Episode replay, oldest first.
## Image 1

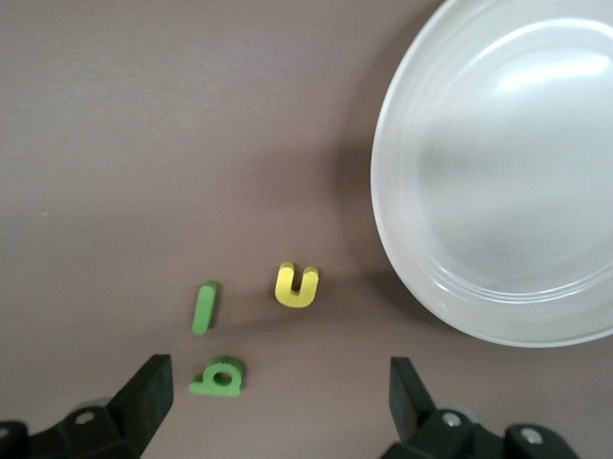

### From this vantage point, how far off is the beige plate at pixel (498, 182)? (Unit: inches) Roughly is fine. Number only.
8

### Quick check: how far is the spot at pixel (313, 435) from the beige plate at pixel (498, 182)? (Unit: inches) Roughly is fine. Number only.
8

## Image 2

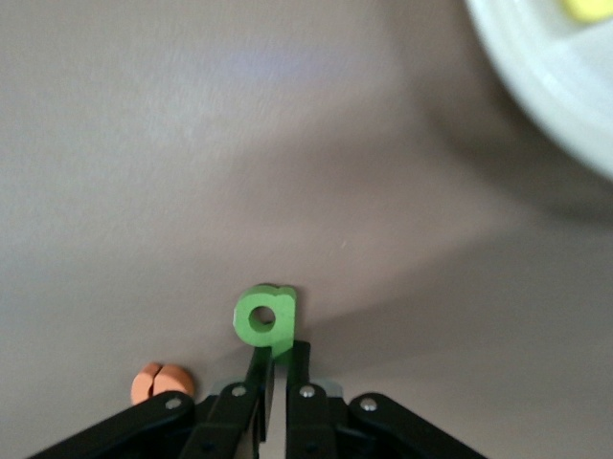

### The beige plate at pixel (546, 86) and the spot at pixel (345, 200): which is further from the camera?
spot at pixel (345, 200)

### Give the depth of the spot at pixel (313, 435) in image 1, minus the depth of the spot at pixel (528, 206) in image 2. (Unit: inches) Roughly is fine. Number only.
4

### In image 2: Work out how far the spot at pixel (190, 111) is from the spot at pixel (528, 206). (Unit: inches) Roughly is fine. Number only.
5

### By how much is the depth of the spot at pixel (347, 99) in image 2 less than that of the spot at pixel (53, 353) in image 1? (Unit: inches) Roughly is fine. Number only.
4

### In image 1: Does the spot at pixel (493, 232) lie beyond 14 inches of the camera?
no

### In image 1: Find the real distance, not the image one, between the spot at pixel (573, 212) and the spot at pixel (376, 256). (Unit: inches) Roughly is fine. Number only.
4

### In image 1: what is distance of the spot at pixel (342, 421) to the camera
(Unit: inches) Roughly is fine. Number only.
10

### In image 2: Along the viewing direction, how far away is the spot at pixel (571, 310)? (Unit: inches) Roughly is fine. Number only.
6

